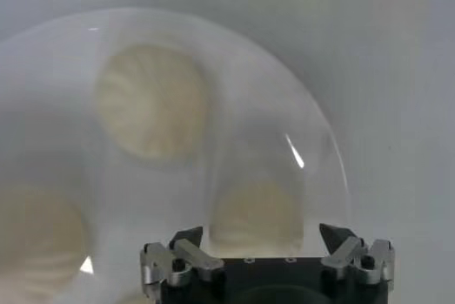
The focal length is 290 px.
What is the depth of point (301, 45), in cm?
26.9
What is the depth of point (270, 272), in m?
0.152
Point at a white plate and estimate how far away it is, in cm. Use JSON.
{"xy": [40, 143], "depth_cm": 20.1}
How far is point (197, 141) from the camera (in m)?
0.237
